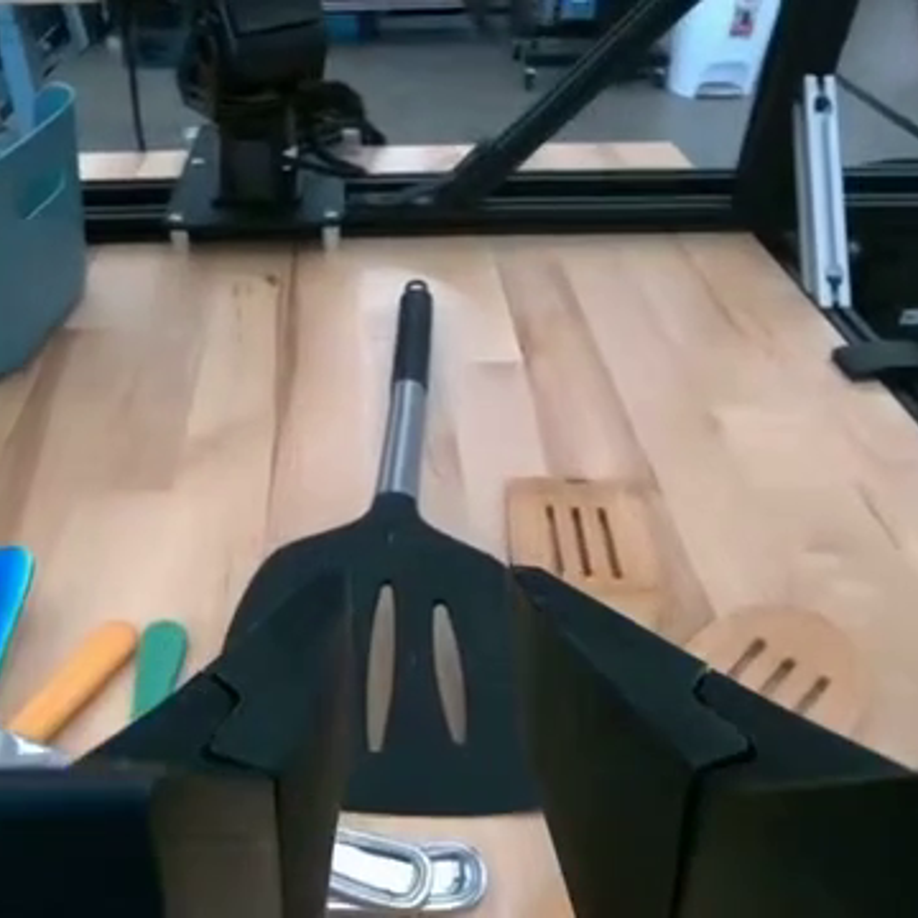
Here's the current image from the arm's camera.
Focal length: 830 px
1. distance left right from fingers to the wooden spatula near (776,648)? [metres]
right 0.152 m
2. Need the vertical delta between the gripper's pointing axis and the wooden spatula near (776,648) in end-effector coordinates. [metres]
down 0.119 m
